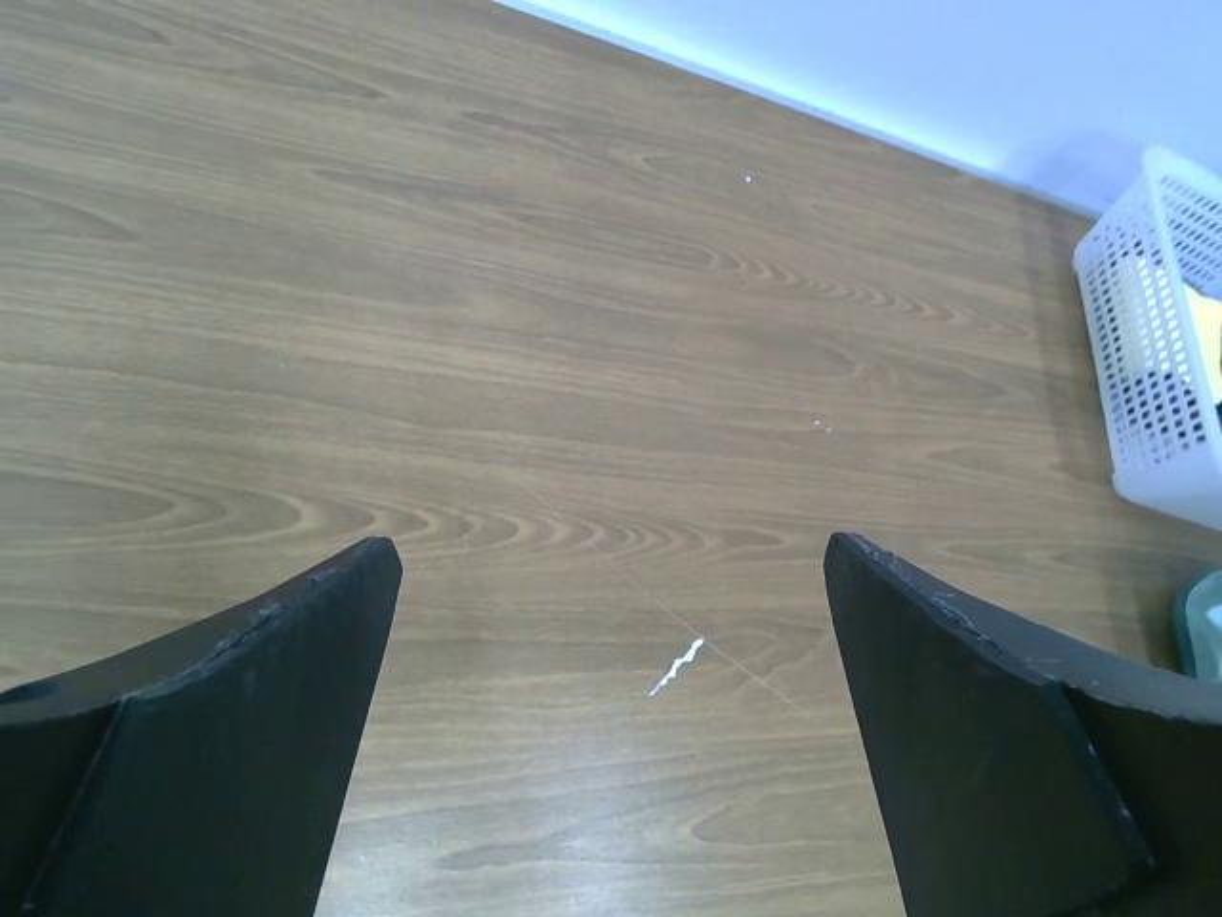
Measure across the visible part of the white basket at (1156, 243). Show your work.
Physical span ≈ 31.2 cm
Opposite edges: (1147, 153), (1147, 505)
Apparent span = 505 - 153 = 352 px
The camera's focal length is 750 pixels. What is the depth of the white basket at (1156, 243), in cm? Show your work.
Distance = focal length * physical span / apparent span = 750 * 31.2 / 352 = 66.5 cm
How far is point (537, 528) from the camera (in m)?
0.42
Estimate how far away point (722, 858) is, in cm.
39.5
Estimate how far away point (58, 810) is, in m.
0.06
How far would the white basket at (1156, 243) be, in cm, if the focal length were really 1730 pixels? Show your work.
Distance = focal length * physical span / apparent span = 1730 * 31.2 / 352 = 153.3 cm
